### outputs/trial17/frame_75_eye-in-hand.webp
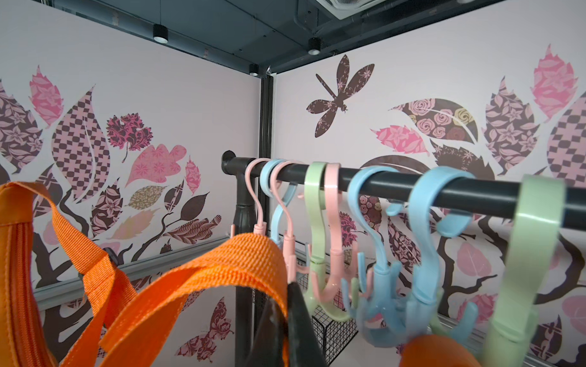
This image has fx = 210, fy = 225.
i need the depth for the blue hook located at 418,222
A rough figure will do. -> The camera is 5 inches from the blue hook located at 418,222.
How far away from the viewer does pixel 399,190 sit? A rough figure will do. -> Estimated at 6 inches.
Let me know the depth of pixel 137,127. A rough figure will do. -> It's 18 inches away.
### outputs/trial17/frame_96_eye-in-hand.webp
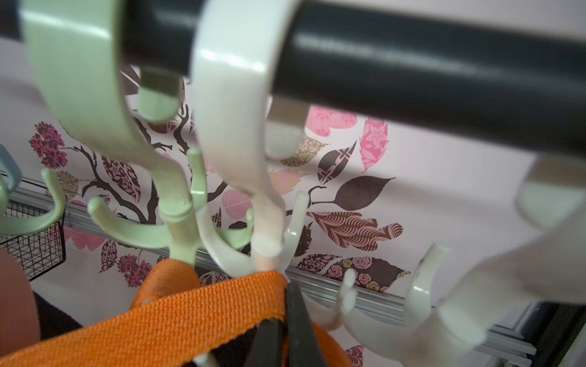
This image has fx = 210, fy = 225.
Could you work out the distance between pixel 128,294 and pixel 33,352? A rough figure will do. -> roughly 21 inches
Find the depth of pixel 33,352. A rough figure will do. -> It's 3 inches away.
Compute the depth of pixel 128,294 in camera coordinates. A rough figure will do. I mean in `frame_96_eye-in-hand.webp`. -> About 19 inches.
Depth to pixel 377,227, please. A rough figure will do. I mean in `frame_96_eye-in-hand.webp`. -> It's 15 inches away.
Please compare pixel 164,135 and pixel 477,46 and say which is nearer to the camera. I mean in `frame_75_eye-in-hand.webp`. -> The nearer one is pixel 477,46.
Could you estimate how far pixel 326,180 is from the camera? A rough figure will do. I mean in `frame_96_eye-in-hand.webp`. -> Looks like 14 inches.
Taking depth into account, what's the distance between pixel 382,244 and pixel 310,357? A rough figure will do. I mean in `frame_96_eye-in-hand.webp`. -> Somewhere around 14 inches.
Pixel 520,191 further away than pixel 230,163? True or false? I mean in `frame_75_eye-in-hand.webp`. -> False
